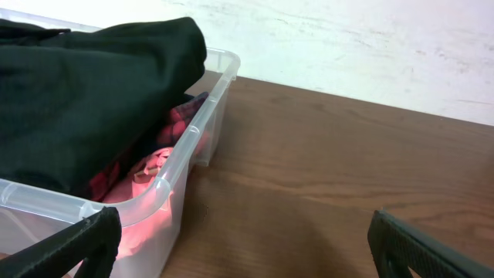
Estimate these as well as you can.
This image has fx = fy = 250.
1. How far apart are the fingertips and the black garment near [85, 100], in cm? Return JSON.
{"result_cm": 15.8}
